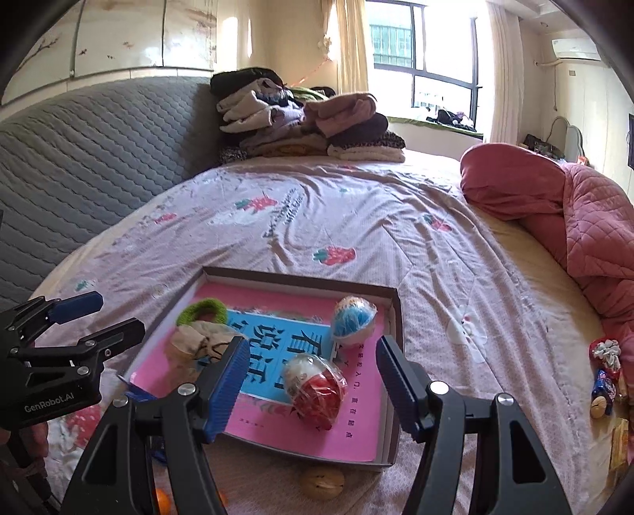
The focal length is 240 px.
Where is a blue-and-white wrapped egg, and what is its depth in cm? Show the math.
Location: (353, 321)
Edges: (348, 346), (358, 297)
Span in the image = √((358 − 348)² + (346 − 297)²) = 50 px
Real span ≈ 5.4 cm
Distance = focal length × real span ÷ span in the image = 240 × 5.4 ÷ 50 = 25.9 cm
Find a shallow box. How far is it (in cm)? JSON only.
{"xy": [397, 317], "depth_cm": 28.4}
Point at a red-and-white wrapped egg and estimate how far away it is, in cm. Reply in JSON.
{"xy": [315, 386], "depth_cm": 18.5}
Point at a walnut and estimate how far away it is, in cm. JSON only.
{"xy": [321, 481], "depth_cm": 14.0}
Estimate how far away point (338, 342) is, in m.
0.246
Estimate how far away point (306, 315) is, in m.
0.317
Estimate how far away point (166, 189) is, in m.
0.866
